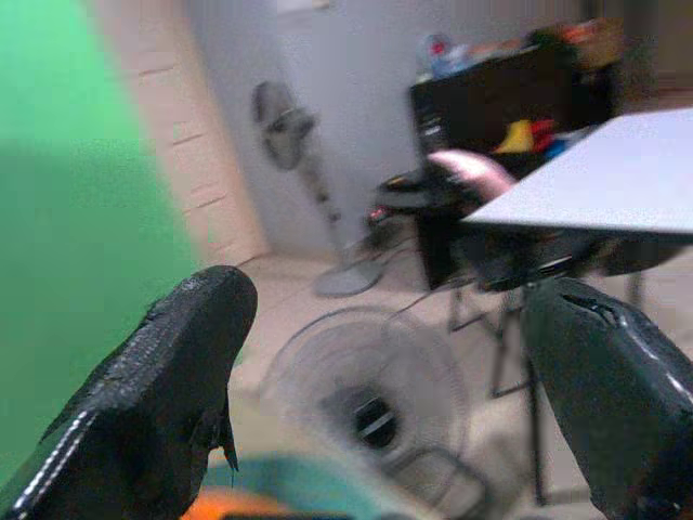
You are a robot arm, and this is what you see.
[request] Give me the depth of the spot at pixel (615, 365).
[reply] approximately 0.070 meters
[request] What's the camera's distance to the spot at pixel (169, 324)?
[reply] approximately 0.069 meters
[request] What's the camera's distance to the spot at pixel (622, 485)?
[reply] approximately 0.069 meters
